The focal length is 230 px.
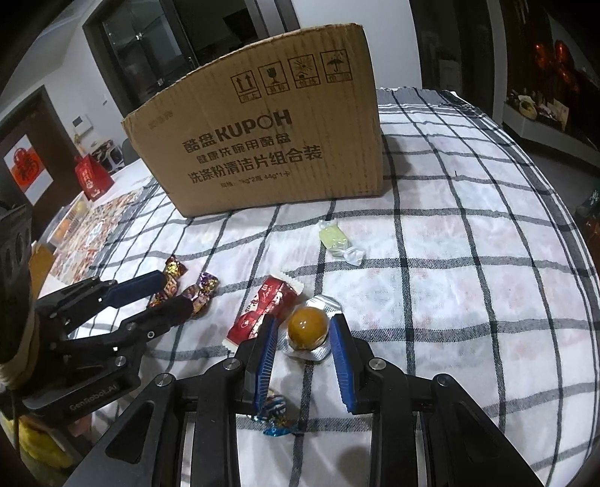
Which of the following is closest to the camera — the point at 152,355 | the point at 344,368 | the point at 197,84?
the point at 344,368

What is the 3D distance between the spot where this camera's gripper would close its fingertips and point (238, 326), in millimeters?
44

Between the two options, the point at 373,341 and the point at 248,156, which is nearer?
the point at 373,341

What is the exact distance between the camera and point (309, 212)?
210 millimetres

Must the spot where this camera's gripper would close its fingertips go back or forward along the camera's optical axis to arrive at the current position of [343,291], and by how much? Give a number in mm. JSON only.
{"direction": "forward", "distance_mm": 25}

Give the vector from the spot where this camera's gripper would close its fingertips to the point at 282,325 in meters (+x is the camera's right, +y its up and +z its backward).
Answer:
(-0.014, -0.007, -0.015)

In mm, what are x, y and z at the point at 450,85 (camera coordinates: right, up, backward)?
(1973, 2318, -1953)

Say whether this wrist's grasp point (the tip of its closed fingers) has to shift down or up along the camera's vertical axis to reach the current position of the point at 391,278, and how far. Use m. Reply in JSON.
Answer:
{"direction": "up", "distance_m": 0.023}

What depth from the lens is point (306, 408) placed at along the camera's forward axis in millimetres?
113

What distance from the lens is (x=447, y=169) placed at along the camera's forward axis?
0.202 metres

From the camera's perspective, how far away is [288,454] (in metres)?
0.097

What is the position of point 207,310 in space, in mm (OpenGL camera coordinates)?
(-77, -42, -173)

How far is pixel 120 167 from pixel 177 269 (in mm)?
2192

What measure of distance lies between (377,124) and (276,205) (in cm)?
12.7

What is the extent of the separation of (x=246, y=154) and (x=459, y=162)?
0.230 metres

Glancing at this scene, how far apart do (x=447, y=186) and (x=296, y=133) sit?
0.151 metres

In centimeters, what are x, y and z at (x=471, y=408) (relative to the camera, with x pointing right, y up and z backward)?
(5.5, -4.9, -4.8)

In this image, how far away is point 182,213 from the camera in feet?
0.829

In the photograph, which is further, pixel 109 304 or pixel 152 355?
pixel 152 355

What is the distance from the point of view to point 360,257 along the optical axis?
0.161 meters

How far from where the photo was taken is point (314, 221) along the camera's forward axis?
0.659 feet

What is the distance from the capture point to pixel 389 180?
211 mm

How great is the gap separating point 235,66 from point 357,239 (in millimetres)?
160

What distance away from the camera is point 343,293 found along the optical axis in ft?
0.503

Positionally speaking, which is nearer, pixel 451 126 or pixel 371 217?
pixel 371 217

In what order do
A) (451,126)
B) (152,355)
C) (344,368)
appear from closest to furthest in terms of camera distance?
(344,368), (152,355), (451,126)

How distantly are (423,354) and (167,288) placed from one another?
210 millimetres
